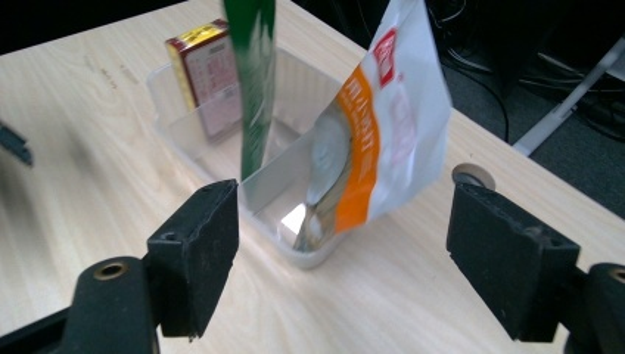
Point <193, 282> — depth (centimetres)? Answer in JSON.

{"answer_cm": 7}

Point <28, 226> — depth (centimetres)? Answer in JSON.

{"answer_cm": 31}

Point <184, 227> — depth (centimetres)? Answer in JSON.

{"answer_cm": 7}

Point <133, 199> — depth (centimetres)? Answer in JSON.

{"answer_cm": 33}

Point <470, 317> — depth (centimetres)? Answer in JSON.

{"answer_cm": 28}

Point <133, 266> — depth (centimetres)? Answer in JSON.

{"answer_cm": 6}

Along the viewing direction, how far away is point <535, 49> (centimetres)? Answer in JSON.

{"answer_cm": 119}

